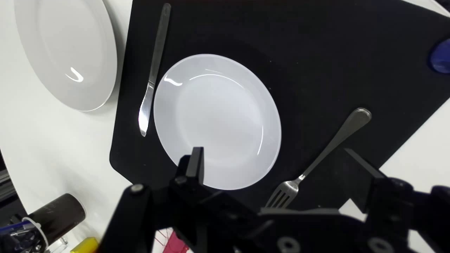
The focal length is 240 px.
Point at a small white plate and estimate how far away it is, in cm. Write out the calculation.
Position in the image: (218, 119)
Endpoints: (161, 80), (275, 161)
Span in pixels = sqrt((275 - 161)^2 + (161 - 80)^2) = 140 px
Actual span: about 18.8 cm
Distance = focal length * actual span / span in pixels = 240 * 18.8 / 140 = 32.2 cm
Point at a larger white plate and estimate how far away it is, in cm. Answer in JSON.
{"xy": [73, 52], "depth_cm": 41.5}
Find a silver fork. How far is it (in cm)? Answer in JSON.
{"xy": [327, 149], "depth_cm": 28.0}
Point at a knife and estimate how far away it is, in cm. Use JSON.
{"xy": [155, 63], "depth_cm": 34.9}
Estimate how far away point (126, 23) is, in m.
0.350
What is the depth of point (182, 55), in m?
0.326
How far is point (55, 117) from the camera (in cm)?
52.9
